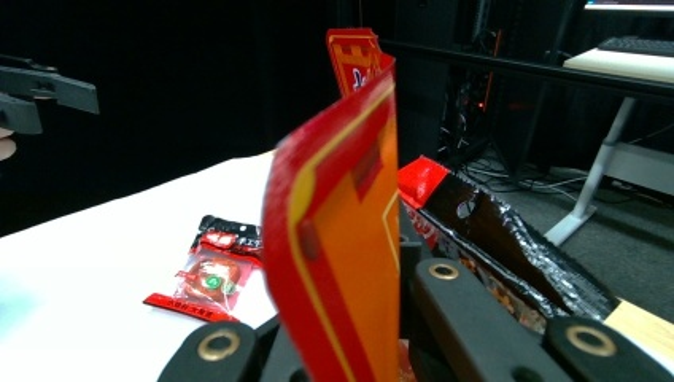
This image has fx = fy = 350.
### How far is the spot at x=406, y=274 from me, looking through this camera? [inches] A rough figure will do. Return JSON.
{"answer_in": 3}

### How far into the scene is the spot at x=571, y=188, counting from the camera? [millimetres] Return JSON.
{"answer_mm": 1767}

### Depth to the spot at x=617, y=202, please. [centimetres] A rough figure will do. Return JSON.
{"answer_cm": 169}

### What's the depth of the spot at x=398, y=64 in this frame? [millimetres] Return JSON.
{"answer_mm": 1598}

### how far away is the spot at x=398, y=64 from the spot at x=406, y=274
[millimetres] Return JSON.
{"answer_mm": 1655}

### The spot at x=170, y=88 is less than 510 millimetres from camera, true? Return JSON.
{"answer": false}

